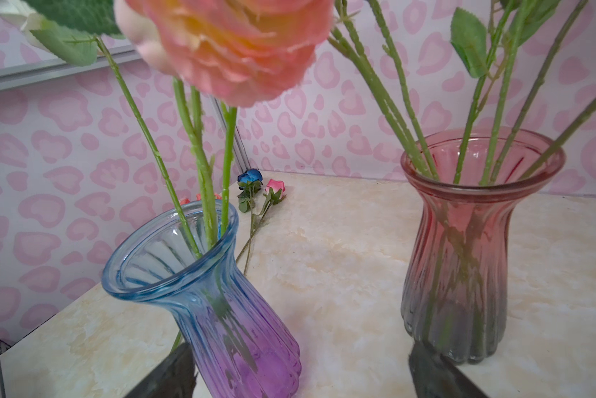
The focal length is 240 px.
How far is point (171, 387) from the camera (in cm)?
7.8
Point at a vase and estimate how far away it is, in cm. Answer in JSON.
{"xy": [245, 347], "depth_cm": 21.6}
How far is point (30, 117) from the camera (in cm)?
49.8
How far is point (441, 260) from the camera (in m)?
0.218
